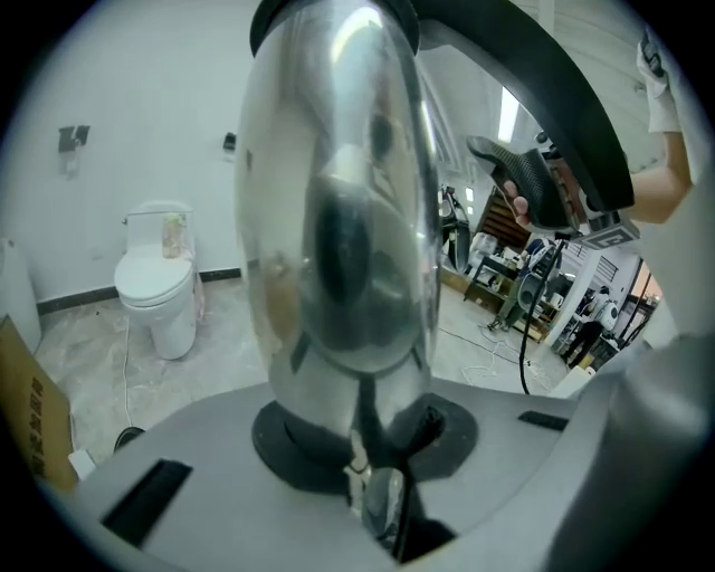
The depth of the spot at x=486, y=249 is 3.34 m.
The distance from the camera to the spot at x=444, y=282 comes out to 3.19 m.
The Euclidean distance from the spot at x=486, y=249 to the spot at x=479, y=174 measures 1.76 m.
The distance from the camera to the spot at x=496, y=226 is 3.51 m.
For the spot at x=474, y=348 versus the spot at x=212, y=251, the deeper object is the spot at x=474, y=348.
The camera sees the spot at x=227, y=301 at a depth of 1.01 m.
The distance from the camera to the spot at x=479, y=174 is 2.99 m.
